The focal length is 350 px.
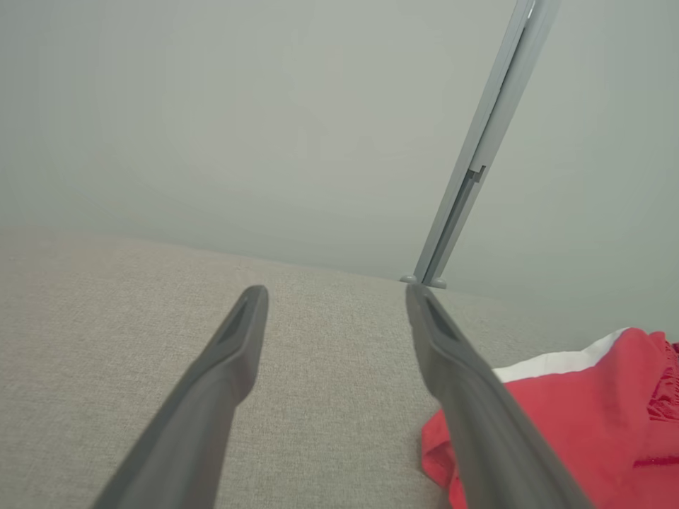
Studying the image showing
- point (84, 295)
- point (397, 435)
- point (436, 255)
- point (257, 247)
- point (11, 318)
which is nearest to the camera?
point (397, 435)

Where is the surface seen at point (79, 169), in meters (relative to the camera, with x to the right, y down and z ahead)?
(-0.449, -0.148, 0.603)

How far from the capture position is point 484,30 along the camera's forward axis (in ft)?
1.893

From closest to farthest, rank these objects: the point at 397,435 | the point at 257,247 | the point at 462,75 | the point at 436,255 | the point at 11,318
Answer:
1. the point at 397,435
2. the point at 11,318
3. the point at 462,75
4. the point at 257,247
5. the point at 436,255

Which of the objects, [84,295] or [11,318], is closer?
[11,318]

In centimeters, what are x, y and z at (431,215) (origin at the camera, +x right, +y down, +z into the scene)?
(18.9, -7.8, 71.5)

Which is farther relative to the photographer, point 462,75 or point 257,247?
point 257,247

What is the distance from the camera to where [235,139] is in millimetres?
611

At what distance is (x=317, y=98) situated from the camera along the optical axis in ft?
1.960

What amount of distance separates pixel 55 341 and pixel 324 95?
1.691ft

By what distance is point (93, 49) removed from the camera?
531 mm

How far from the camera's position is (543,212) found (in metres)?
0.738

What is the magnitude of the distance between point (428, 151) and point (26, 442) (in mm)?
655

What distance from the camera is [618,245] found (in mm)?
784

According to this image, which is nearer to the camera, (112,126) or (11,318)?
(11,318)

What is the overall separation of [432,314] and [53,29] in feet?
2.330

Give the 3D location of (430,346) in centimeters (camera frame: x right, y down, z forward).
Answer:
(2.1, 2.2, 8.1)

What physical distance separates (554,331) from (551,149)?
0.422 meters

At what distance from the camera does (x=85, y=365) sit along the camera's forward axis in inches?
8.85

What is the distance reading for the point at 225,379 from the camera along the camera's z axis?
0.073 metres

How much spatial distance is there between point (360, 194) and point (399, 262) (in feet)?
0.586

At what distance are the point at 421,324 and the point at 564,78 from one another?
29.05 inches

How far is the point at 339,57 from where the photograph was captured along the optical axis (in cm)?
57.4
